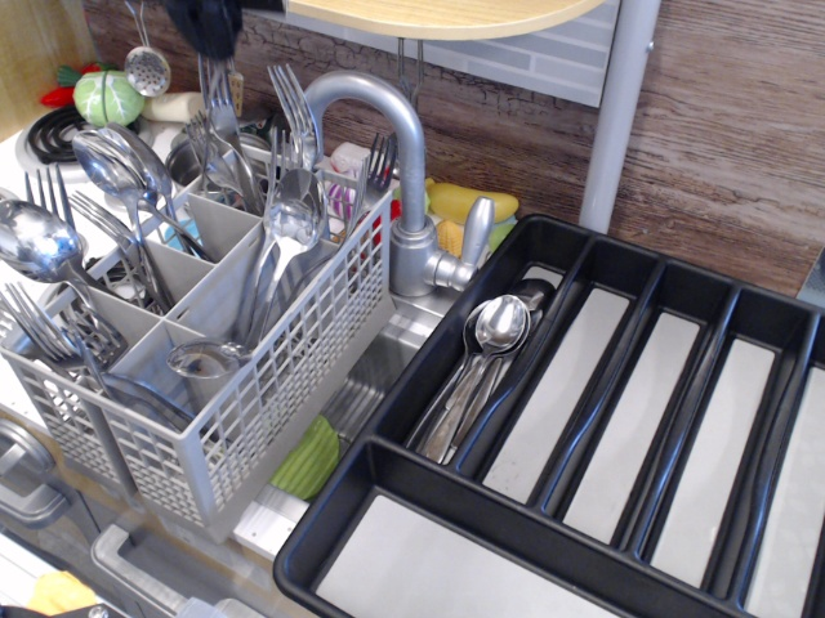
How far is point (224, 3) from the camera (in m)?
0.430
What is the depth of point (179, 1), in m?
0.434
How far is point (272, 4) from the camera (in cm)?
43.6
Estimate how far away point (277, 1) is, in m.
0.434
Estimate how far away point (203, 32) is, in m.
0.471
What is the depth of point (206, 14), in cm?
44.0
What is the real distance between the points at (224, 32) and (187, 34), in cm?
2.5
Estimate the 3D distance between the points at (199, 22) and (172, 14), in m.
0.021
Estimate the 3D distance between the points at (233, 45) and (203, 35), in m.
0.022
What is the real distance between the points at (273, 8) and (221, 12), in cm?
2.9
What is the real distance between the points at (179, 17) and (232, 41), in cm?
3.2
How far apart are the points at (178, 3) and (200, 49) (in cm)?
4.1
